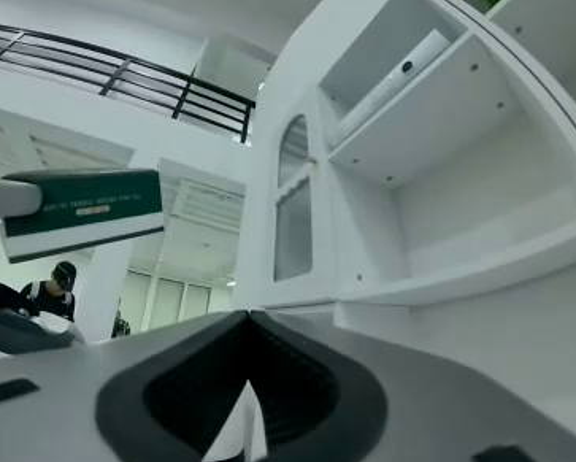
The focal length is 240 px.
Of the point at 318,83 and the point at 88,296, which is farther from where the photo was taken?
the point at 88,296

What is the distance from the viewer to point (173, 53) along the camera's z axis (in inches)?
94.04

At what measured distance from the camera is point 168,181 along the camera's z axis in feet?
6.71

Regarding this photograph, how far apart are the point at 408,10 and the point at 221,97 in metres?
2.54

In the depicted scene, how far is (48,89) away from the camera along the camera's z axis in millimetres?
1193

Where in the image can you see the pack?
(81, 211)

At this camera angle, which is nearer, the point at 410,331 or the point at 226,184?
the point at 410,331

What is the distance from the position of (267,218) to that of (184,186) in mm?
1726

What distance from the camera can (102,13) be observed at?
1917 millimetres

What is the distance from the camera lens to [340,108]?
0.67 meters

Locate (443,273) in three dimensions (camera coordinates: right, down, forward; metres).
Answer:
(0.194, 0.057, 0.280)

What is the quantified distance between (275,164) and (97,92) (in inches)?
90.23

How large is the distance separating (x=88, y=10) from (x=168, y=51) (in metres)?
1.58

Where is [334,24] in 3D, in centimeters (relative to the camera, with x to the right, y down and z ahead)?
(32.6, -123.4, 114.4)

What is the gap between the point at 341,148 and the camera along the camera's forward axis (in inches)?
19.95

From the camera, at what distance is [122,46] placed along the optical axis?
2.01 m

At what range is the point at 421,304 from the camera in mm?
475

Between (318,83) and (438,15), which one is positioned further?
(318,83)
